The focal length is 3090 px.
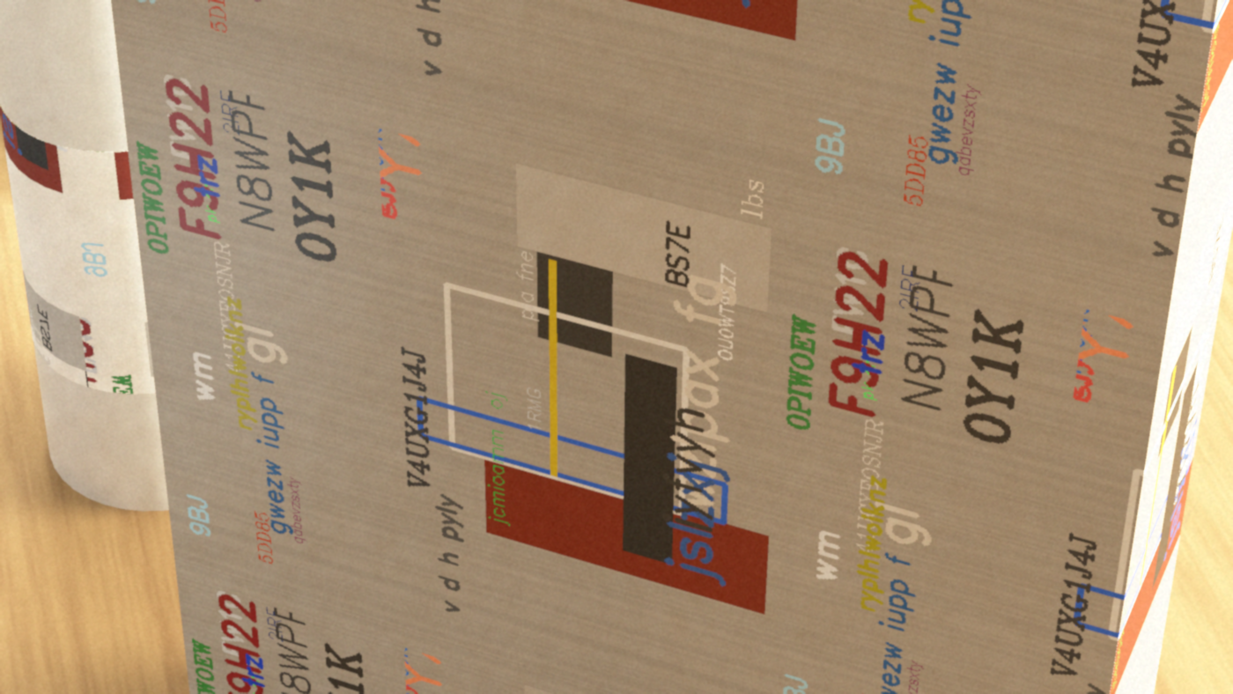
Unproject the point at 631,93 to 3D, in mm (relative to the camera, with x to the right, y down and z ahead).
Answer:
(3, -45, 546)

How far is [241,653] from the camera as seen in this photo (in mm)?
684

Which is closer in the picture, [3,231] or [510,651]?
[510,651]

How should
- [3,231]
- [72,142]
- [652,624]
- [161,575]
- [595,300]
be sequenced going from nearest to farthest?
[595,300], [652,624], [72,142], [161,575], [3,231]

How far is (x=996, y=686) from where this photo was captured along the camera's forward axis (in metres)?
0.598

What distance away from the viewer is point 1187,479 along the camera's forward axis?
617 millimetres

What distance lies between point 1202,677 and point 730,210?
0.865 feet

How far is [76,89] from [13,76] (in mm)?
18

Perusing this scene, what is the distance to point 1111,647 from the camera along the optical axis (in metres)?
0.580

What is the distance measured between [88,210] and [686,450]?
0.694 feet

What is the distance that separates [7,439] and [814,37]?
36.8 centimetres

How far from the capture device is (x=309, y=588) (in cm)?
66.1

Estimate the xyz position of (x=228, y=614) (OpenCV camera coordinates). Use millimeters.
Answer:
(-85, 59, 678)

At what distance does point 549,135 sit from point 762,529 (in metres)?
0.092

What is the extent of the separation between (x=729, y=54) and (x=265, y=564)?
18.8cm

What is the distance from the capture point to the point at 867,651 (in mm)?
606

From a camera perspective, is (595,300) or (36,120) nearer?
(595,300)

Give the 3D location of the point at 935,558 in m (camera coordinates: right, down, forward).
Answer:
(0.060, 0.040, 0.584)

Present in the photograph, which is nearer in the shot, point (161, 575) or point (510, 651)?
point (510, 651)

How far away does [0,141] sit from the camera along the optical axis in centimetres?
93.0

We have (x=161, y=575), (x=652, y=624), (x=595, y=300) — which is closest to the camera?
(x=595, y=300)

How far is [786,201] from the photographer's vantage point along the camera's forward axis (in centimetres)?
54.6

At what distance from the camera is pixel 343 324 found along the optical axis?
609mm
